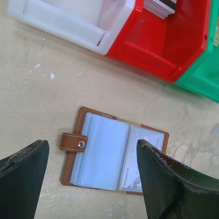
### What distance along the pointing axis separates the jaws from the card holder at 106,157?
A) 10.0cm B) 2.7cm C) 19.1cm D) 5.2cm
D)

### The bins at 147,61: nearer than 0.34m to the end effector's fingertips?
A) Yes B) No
A)

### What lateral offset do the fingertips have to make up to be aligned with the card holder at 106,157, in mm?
right 14mm

